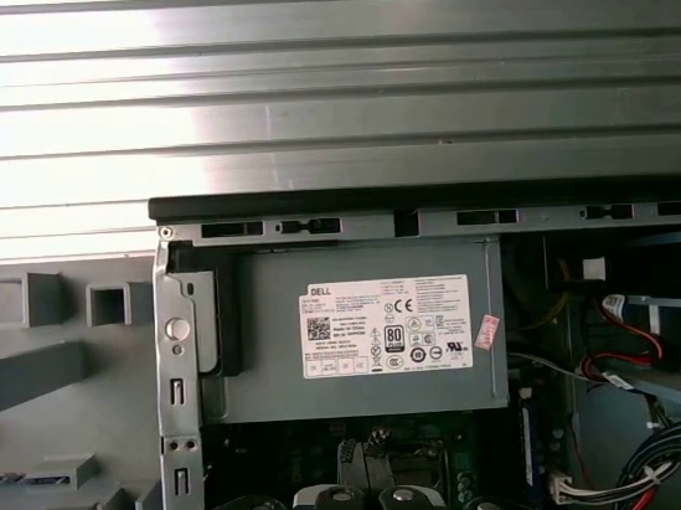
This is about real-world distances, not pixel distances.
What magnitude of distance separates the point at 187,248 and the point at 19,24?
0.311 metres

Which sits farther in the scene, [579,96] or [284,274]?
[579,96]

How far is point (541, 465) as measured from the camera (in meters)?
0.344

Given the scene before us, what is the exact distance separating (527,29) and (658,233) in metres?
0.209

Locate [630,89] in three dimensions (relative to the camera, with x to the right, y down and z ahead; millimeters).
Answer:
(233, -132, 399)

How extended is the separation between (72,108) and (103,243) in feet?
0.360

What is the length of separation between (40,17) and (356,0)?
0.821 feet

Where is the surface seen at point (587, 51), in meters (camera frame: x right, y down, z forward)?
(0.198, -0.163, 0.400)

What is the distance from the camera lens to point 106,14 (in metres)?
0.387

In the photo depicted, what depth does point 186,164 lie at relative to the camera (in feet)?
1.254

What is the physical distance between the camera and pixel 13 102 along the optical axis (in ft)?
1.251

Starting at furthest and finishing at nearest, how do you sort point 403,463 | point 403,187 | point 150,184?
point 150,184, point 403,463, point 403,187

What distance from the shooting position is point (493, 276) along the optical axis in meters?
0.226

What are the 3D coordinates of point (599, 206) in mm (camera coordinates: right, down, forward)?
(115, -21, 220)

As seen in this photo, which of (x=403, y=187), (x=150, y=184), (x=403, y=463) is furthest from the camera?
(x=150, y=184)

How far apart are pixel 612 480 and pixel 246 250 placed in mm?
334

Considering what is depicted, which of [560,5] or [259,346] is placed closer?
[259,346]

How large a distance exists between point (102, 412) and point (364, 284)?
0.848ft

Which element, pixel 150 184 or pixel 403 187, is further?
pixel 150 184

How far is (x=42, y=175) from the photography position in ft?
1.241

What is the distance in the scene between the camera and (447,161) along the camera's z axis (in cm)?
39.0

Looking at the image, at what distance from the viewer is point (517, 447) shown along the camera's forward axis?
34.7 centimetres

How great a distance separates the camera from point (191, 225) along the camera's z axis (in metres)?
0.212
